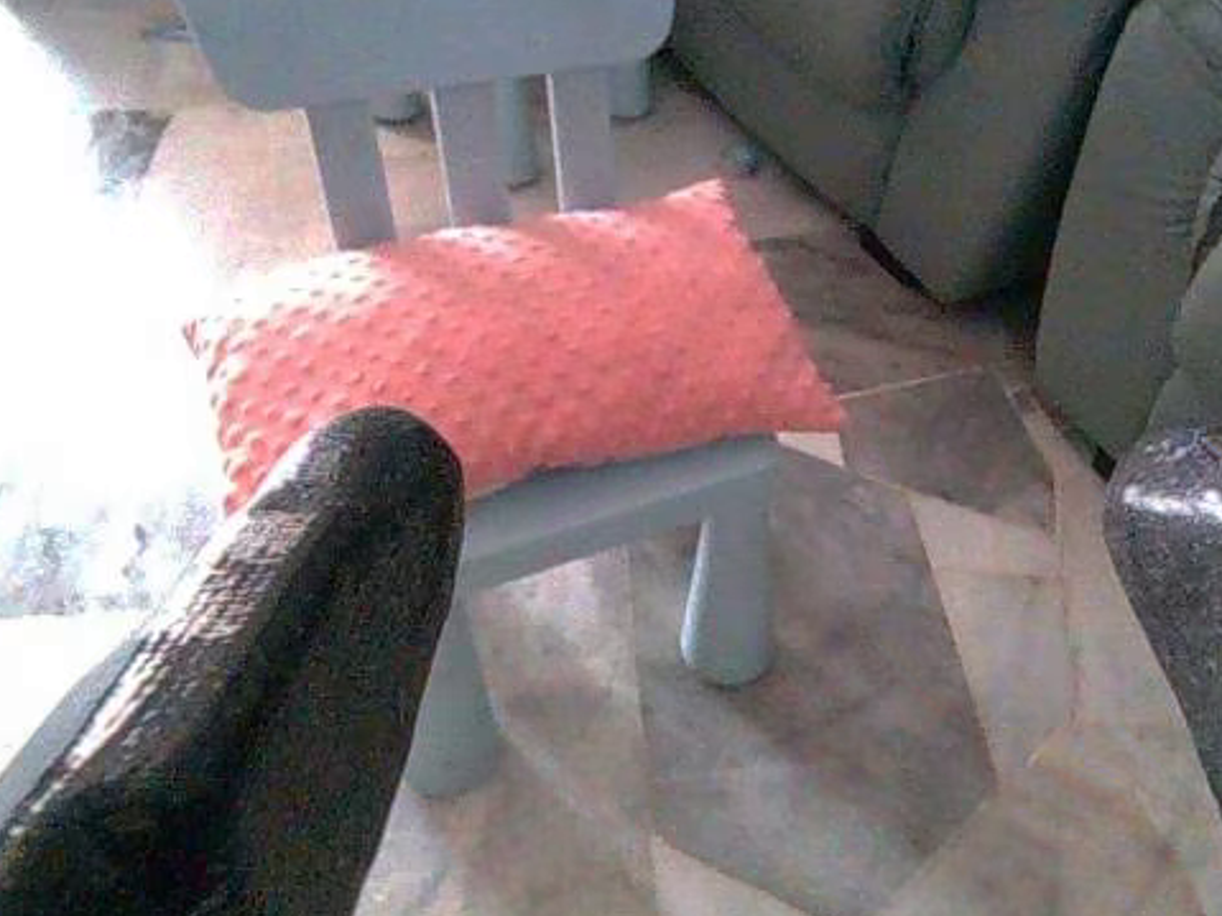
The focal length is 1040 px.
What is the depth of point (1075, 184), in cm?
105.6
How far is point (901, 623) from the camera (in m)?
1.033
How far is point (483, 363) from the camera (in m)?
0.693
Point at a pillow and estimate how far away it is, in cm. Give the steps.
Position in the image: (498, 338)
Endpoints: (211, 410), (786, 303)
Apparent size = sqrt((786 - 211)^2 + (410 - 303)^2) = 585 px
Physical size: about 40.8 cm
Distance from the camera = focal length * physical size / apparent size = 1040 * 40.8 / 585 = 72.5 cm
